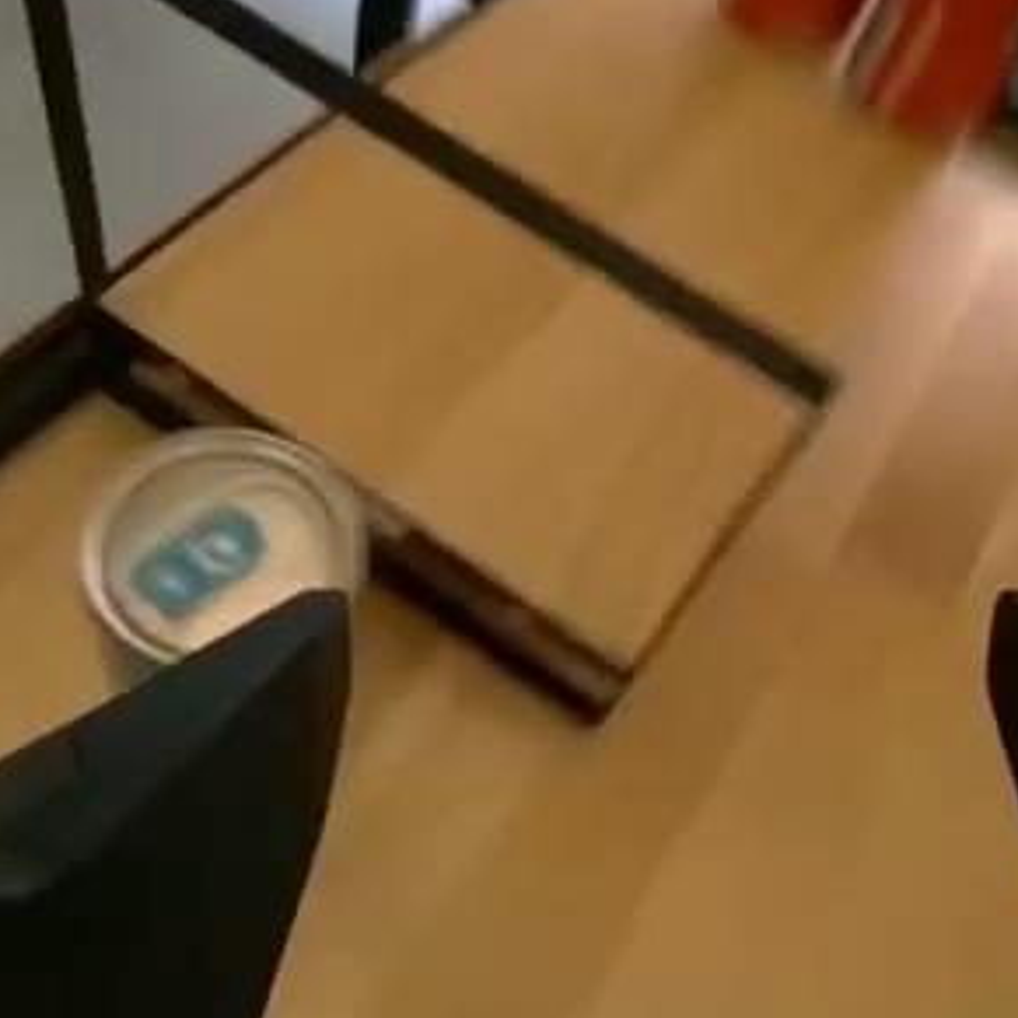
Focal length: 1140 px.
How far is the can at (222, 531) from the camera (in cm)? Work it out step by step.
True size ≈ 5.2 cm
Edge pixels: (86, 588), (345, 481)
Size in the image = √((345 - 86)² + (588 - 481)²) = 280 px
Depth = focal length × true size / size in the image = 1140 × 5.2 / 280 = 21.2 cm
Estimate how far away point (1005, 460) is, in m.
0.46
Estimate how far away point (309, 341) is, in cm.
35.4
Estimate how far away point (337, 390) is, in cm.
34.7
